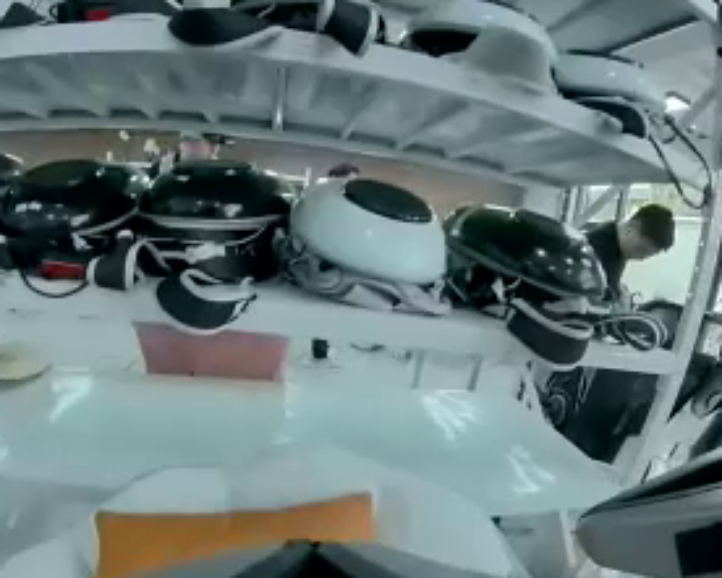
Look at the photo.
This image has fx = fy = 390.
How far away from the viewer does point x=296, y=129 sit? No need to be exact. 111 centimetres
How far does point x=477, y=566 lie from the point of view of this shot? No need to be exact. 51 centimetres
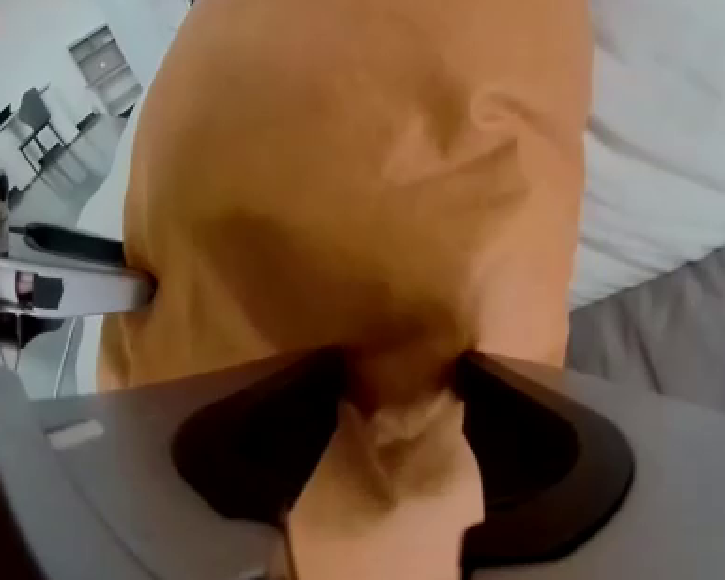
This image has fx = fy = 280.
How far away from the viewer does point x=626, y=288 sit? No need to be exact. 17 centimetres
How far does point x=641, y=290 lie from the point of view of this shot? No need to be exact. 15 centimetres
